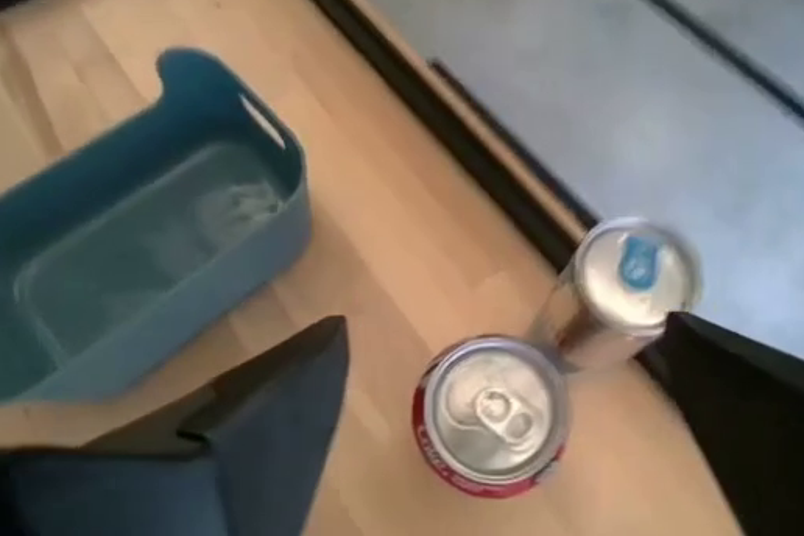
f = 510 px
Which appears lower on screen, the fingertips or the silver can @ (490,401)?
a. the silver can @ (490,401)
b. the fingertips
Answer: a.
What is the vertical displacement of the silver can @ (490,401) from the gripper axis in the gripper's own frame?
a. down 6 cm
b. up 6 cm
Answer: a.
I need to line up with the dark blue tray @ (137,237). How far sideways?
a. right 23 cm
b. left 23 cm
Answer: b.
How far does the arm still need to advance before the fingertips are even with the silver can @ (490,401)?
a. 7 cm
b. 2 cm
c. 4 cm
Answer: a.
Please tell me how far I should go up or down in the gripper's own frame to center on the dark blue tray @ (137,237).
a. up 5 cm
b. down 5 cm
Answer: b.
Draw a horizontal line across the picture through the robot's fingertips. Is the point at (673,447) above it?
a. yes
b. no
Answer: b.
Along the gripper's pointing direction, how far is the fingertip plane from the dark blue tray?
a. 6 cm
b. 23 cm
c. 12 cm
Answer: b.
